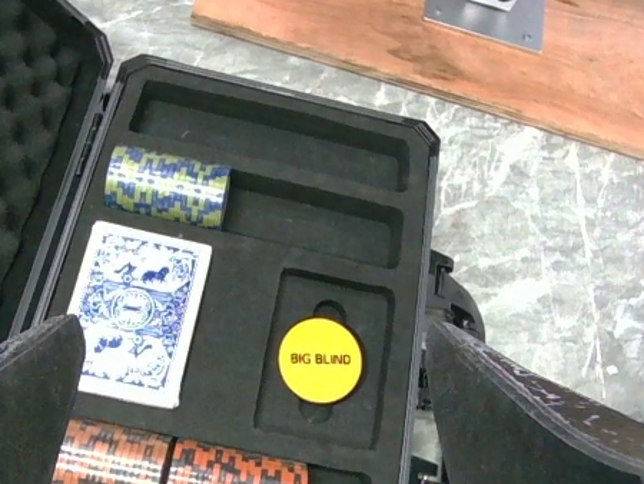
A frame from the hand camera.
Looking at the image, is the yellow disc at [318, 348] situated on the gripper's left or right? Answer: right
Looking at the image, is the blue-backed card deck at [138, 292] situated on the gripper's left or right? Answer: left
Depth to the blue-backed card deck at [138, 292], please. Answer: 32.8 cm
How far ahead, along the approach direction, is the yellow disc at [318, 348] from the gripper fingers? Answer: 10.3 cm
